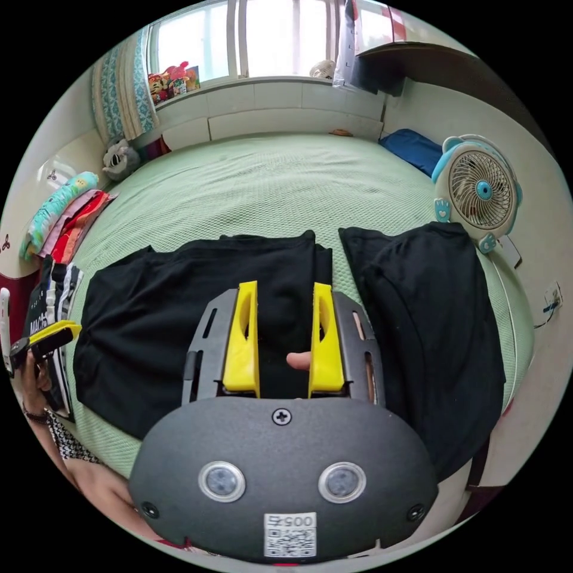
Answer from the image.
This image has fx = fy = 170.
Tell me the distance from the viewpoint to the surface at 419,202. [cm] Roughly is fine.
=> Roughly 43 centimeters.
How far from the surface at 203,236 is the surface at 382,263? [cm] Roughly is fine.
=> Roughly 35 centimeters.
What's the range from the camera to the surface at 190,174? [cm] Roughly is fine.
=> Roughly 57 centimeters.
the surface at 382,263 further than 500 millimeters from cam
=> No.
